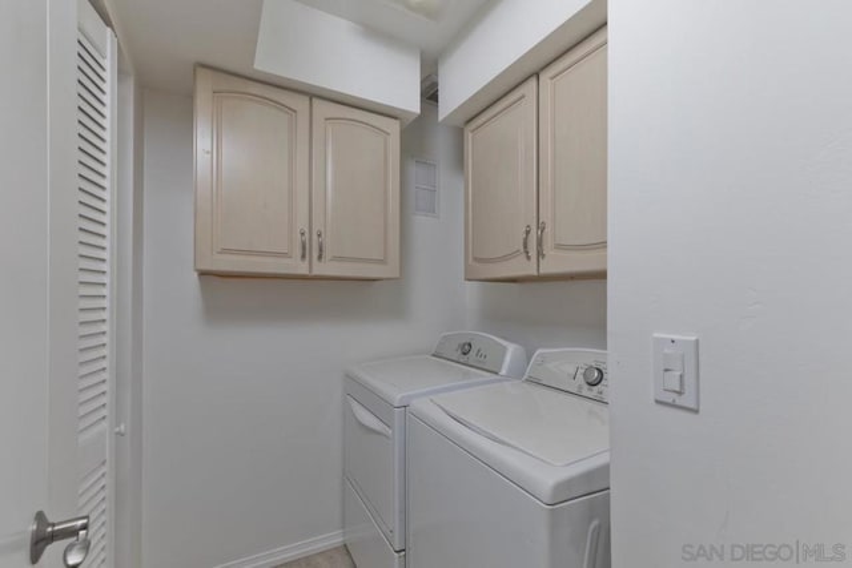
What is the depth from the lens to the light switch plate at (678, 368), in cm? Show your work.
Opposite edges: (675, 335), (676, 407)
Physical size across the view ≈ 11.9 cm
Size in pixels = √((676 - 675)² + (407 - 335)²) = 72 px
Focal length ≈ 370 px
Distance = focal length × physical size / size in pixels = 370 × 11.9 / 72 = 61.2 cm
